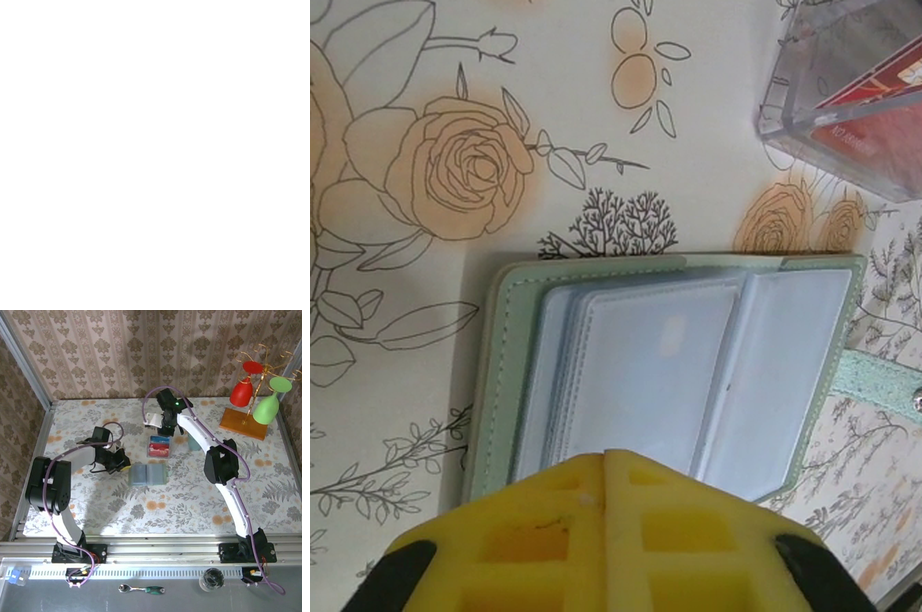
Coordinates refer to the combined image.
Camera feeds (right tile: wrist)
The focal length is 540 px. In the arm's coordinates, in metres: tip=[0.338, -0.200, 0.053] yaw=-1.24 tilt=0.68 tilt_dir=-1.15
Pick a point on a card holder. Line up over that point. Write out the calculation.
Card holder: pixel (674, 366)
Going straight down, the gripper lands at: (518, 403)
Error right in the picture ~ 0.045 m
Error up in the picture ~ -0.007 m, ignoring height (the point only appears above the landing spot because of the viewpoint)
Picture right, in the arm's axes = (cos(yaw), sin(yaw)) = (cos(-1.24), sin(-1.24)) = (0.325, -0.946)
Picture up, in the arm's axes = (-sin(yaw), cos(yaw)) = (0.946, 0.325)
Move = error right * picture right + error up * picture up = 0.045 * (0.325, -0.946) + (-0.007) * (0.946, 0.325) = (0.008, -0.045) m
Target = tip + move = (0.338, -0.200) + (0.008, -0.045) = (0.346, -0.245) m
Length of the move = sqrt(0.008**2 + (-0.045)**2) = 0.046 m
Lined up before moving (within 0.02 m)? 0.046 >= 0.02, so no
